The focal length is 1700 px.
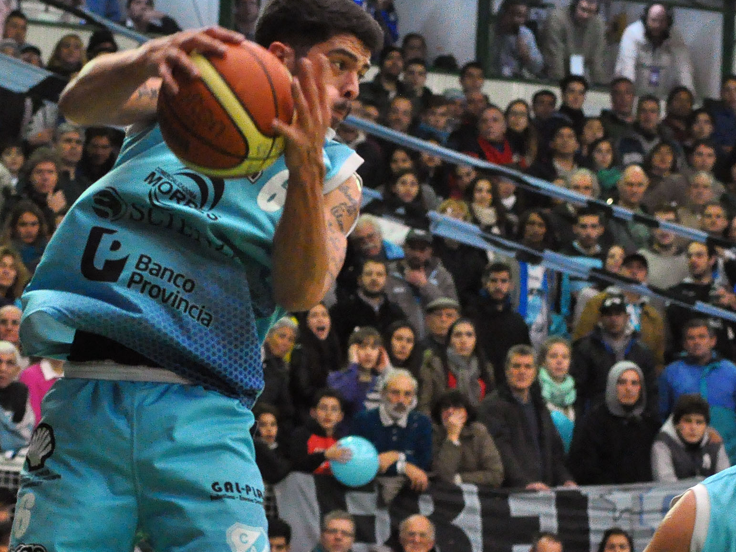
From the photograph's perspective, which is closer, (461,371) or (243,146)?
(243,146)

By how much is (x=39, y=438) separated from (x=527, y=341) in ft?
31.5

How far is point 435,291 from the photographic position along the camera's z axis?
44.6 feet

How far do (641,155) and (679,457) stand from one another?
19.2 feet

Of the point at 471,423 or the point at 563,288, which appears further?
the point at 563,288

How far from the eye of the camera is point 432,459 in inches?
467

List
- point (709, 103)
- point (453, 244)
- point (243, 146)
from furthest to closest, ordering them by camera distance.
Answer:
1. point (709, 103)
2. point (453, 244)
3. point (243, 146)

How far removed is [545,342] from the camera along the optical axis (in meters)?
13.1

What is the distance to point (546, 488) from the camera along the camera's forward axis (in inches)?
466

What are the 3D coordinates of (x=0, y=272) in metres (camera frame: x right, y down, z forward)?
(-2.49, -0.02, 11.52)

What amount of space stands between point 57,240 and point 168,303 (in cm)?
32

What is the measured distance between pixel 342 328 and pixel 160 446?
891 cm

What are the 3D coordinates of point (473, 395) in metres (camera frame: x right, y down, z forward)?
(0.79, 0.89, 12.67)

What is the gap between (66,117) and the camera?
4109 millimetres

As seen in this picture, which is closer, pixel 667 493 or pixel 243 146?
pixel 243 146

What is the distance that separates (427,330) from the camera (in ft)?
43.0

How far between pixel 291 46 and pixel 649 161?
13286mm

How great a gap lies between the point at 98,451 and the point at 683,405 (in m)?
8.74

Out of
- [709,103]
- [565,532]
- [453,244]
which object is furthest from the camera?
[709,103]

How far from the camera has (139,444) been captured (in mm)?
3903

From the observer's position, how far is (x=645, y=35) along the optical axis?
68.6ft

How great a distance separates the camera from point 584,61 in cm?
2064

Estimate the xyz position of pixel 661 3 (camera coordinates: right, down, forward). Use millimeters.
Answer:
(3709, -3439, 21555)
